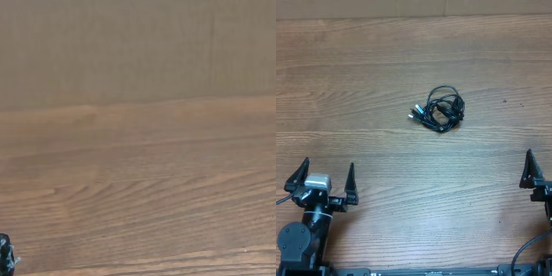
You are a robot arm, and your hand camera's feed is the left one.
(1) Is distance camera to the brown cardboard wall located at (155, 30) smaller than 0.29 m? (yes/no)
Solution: No.
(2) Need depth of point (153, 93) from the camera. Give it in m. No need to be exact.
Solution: Around 0.63 m.
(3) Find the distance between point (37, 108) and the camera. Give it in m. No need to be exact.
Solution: Around 0.63 m.
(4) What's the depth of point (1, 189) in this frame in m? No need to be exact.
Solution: Around 0.41 m.
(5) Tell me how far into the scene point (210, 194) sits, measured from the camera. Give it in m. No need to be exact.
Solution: Around 0.37 m.
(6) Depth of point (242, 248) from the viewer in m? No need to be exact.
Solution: Around 0.30 m.
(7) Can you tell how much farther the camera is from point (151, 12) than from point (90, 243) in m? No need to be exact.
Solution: Around 0.24 m.
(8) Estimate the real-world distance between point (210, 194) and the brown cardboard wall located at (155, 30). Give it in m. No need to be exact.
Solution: Around 0.33 m.
